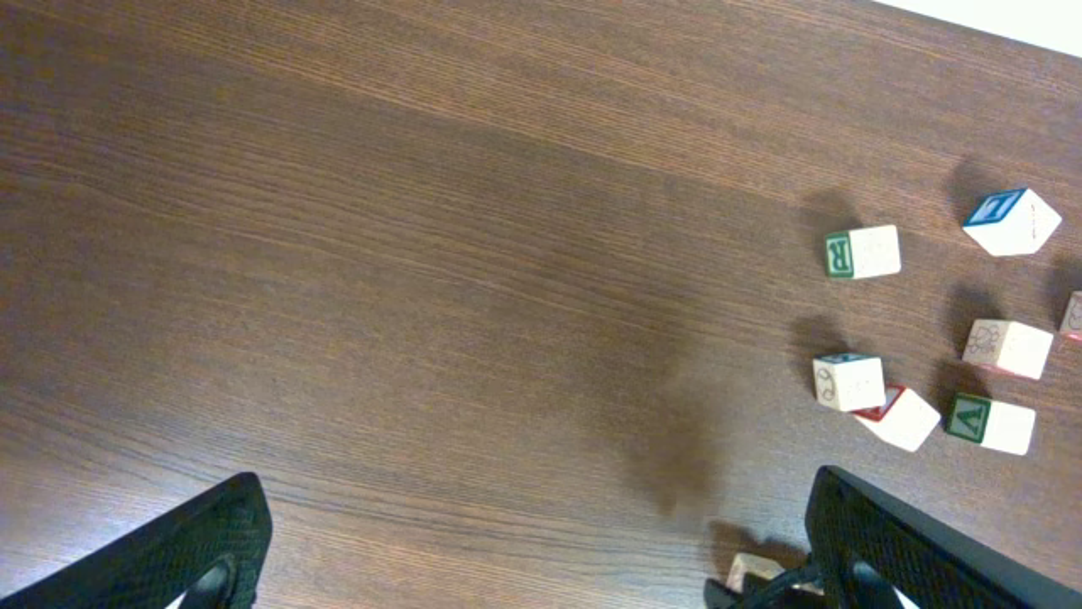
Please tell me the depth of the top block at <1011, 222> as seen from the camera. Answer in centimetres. 34.5 cm from the camera.
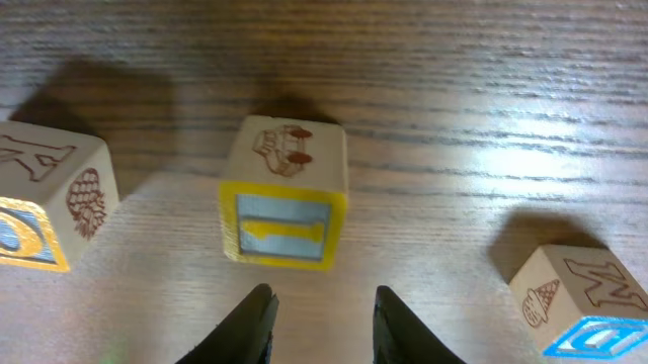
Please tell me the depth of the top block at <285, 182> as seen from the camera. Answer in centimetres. 7.6 cm from the camera.
